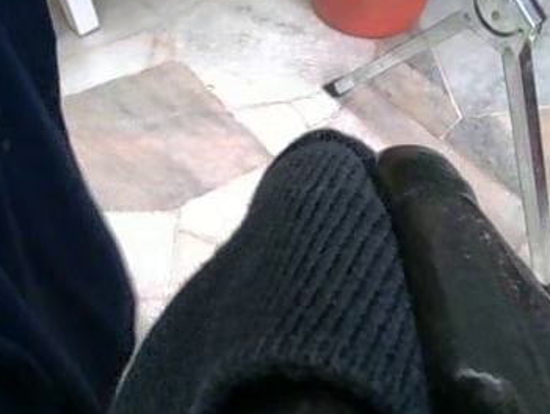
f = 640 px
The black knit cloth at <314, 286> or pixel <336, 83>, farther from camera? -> pixel <336, 83>
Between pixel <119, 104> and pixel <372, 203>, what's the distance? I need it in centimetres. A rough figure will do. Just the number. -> 91
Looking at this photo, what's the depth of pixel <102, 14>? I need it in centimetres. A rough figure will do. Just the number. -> 103
